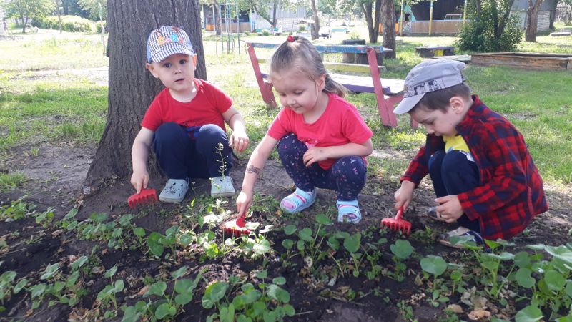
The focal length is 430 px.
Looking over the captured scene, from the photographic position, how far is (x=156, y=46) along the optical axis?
2.66 metres

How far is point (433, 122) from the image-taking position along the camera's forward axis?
206 cm

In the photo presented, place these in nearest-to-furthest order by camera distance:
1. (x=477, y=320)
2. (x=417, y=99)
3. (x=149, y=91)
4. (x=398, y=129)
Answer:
1. (x=477, y=320)
2. (x=417, y=99)
3. (x=149, y=91)
4. (x=398, y=129)

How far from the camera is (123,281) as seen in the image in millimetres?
1985

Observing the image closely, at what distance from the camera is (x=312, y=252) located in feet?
6.85

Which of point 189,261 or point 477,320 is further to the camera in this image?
point 189,261

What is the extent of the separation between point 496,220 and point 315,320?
3.20ft

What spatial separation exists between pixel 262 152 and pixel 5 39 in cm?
2814

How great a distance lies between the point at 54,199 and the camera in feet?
9.96

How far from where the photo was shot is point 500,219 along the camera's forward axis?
2.00m

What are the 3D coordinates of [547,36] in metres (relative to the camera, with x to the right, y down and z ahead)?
(13.89, -6.63, 22.80)

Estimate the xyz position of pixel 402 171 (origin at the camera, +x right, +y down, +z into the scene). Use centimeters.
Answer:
(91, 8, 334)

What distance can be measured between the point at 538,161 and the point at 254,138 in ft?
8.38

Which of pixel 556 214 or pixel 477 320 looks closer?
pixel 477 320

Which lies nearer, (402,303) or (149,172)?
(402,303)

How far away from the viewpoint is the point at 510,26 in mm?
13586

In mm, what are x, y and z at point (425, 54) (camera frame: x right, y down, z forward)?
(4262, -3237, 13078)

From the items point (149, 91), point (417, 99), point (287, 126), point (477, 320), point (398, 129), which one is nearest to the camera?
point (477, 320)

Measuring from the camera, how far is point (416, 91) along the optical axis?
6.68 feet

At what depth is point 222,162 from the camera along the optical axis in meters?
2.85

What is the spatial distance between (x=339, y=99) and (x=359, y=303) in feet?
3.61

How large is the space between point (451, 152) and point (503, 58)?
31.8 feet

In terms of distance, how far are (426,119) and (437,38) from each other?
76.2ft
